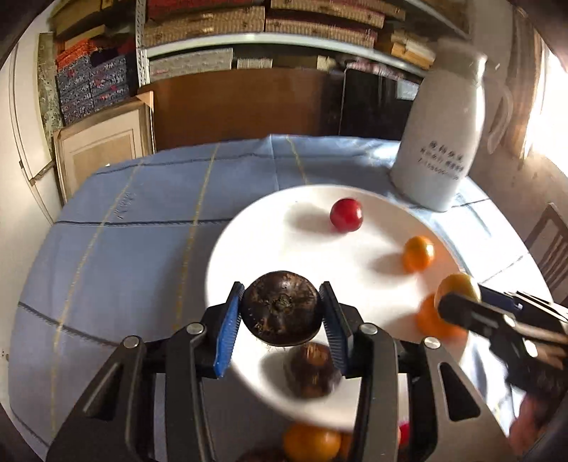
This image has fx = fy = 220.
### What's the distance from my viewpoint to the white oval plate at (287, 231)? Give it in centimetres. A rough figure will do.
24 centimetres.

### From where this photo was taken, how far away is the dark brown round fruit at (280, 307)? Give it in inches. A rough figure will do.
4 inches.

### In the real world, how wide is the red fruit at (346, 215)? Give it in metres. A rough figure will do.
0.04 metres.

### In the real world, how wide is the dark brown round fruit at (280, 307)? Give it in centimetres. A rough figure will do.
4 centimetres.

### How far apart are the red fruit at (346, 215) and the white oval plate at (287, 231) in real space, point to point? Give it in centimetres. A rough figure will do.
7 centimetres.

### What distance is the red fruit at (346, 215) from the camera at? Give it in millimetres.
228 millimetres.

